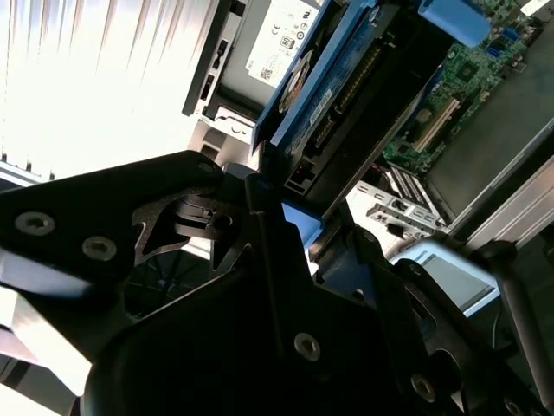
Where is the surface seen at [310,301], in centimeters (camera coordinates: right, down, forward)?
(0.8, 2.2, 8.0)

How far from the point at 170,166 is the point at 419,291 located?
9.0 cm

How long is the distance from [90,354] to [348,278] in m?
0.077

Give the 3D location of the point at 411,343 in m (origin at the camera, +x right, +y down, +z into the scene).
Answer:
(0.033, 0.034, 0.083)

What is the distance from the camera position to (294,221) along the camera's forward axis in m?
0.133

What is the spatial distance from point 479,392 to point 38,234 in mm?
112

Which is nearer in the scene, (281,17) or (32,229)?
(32,229)

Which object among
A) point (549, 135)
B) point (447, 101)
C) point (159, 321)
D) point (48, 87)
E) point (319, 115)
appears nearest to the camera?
point (159, 321)

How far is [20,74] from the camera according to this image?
503 millimetres

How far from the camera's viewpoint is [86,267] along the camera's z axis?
0.064 meters

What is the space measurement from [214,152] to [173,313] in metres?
0.481

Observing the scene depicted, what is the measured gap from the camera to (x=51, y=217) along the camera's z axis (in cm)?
6.9

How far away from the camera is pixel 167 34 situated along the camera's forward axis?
46.4cm

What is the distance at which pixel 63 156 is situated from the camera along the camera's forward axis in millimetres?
576

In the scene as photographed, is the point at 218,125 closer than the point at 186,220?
No

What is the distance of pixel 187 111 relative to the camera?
34.2 centimetres

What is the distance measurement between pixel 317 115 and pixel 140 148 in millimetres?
493

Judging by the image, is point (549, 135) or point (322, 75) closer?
point (322, 75)

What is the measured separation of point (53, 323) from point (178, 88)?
0.492m

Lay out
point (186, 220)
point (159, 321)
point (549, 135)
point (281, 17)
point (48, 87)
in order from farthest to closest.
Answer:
point (48, 87), point (549, 135), point (281, 17), point (186, 220), point (159, 321)

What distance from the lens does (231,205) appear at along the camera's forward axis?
0.108 metres

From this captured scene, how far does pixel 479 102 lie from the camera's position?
1.552 ft

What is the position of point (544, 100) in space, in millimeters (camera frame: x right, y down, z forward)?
(302, -119, 380)
